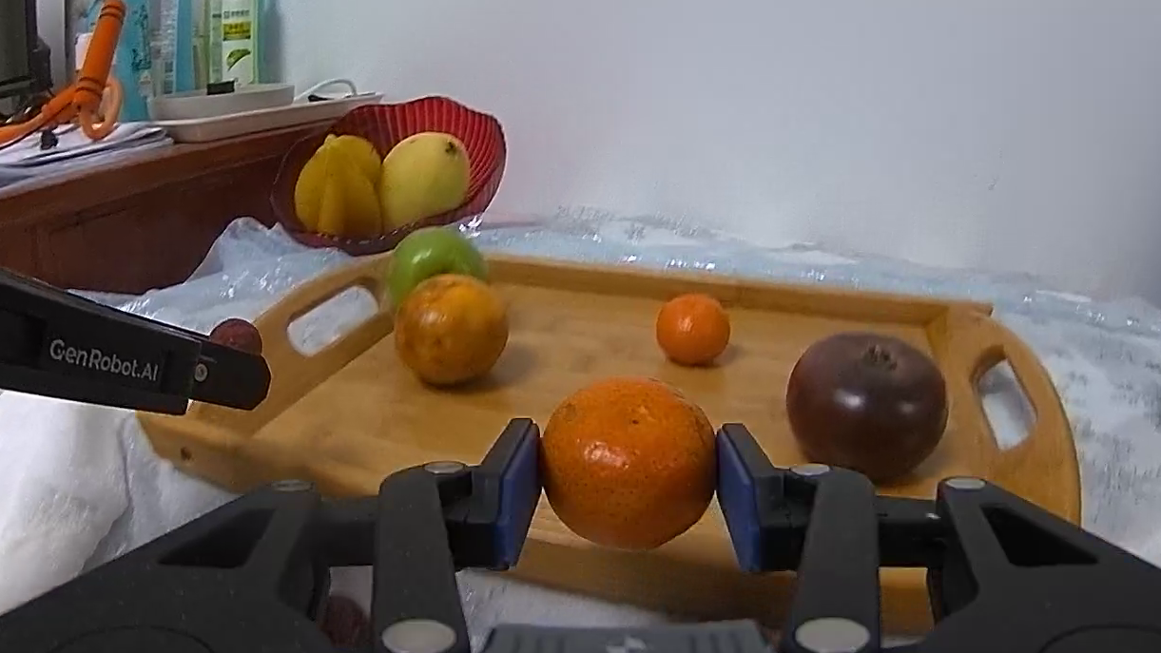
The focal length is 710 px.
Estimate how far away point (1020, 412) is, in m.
0.302
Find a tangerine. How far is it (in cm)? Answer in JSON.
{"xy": [628, 462], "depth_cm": 12.7}
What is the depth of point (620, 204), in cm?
77.8
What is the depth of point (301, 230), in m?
0.543
